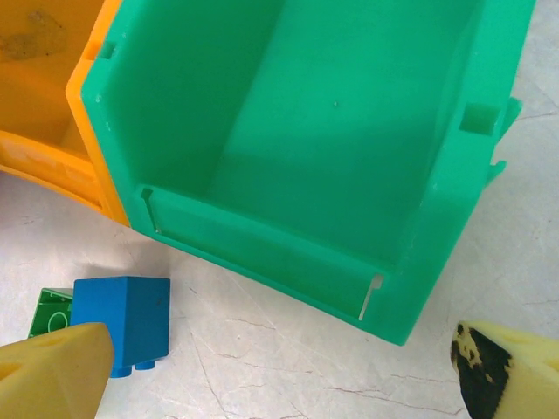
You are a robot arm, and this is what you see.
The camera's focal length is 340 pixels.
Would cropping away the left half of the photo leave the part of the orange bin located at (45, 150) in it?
No
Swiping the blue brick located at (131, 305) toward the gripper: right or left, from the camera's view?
Right
